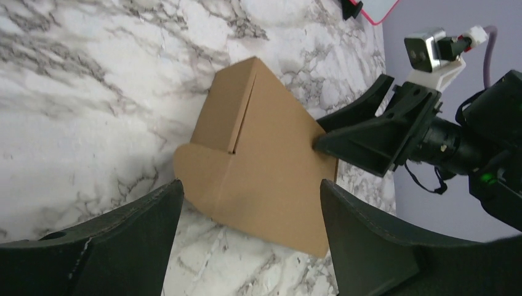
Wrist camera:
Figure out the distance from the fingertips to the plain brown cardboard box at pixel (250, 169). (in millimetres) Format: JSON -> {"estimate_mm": 57}
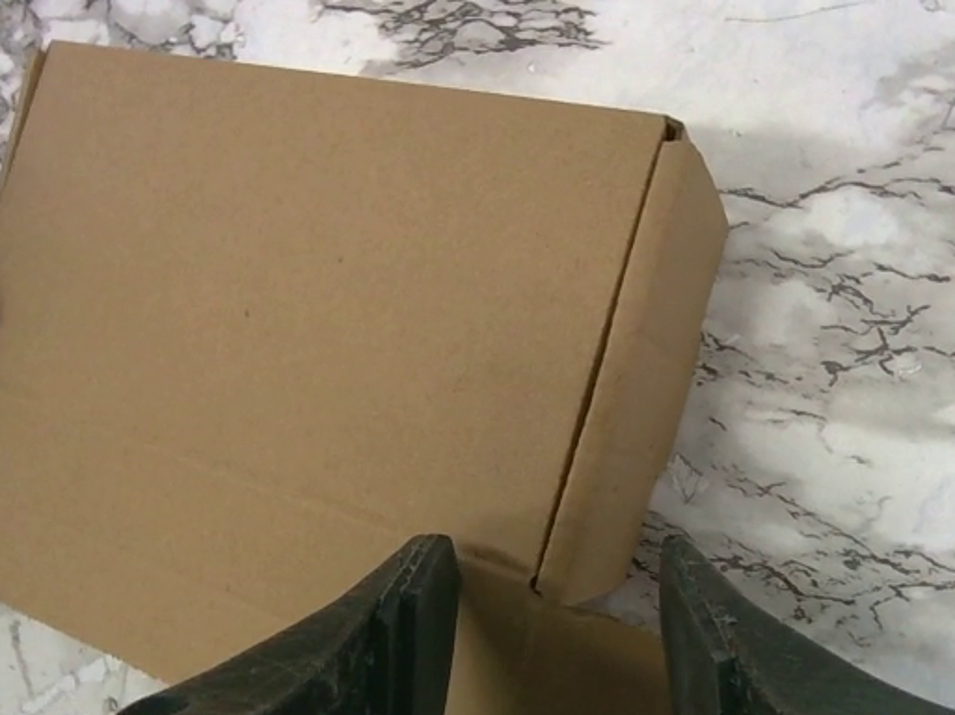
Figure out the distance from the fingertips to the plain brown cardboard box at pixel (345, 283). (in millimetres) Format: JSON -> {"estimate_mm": 73}
